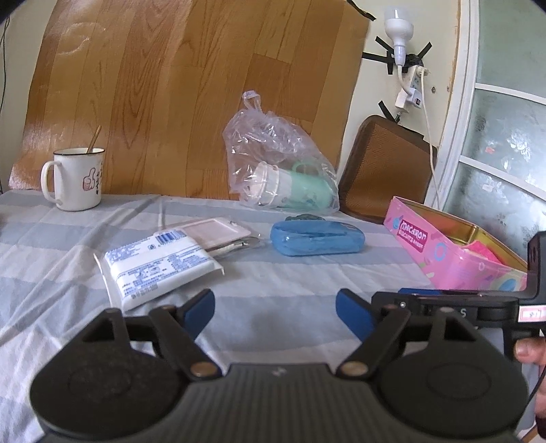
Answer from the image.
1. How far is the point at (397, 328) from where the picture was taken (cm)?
7.7
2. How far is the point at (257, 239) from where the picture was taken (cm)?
31.5
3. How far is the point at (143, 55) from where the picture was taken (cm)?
34.0
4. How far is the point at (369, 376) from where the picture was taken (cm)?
5.7
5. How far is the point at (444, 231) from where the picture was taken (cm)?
56.3
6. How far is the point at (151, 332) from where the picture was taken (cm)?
8.2
